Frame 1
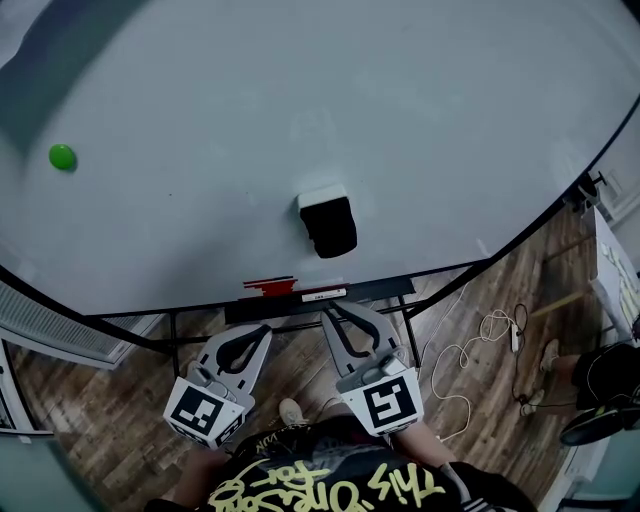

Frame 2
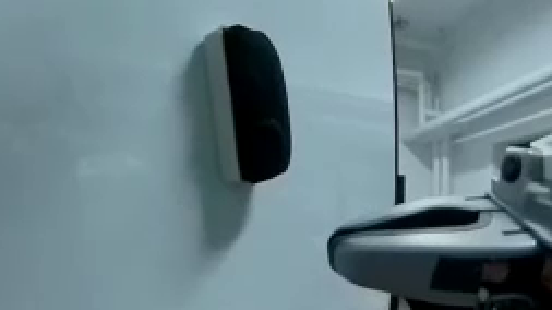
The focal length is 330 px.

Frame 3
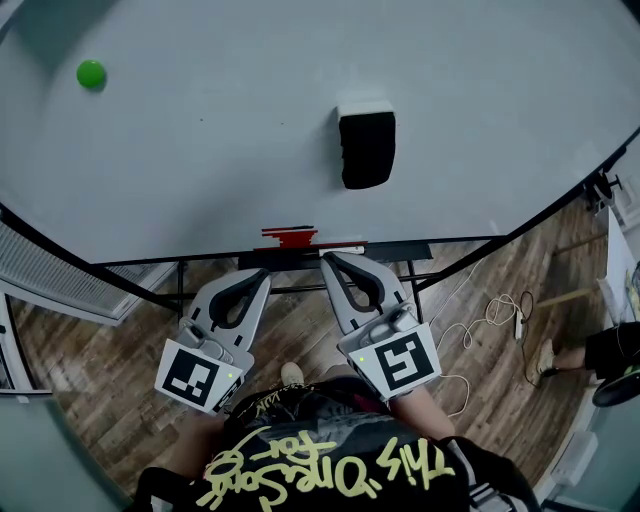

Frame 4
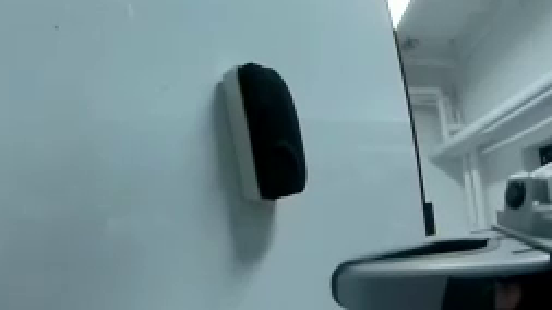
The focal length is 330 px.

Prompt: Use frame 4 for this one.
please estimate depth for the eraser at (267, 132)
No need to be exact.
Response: About 23 cm.

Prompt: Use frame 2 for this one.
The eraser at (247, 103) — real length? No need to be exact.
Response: About 10 cm.

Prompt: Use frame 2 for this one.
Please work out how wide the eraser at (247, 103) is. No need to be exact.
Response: About 5 cm.

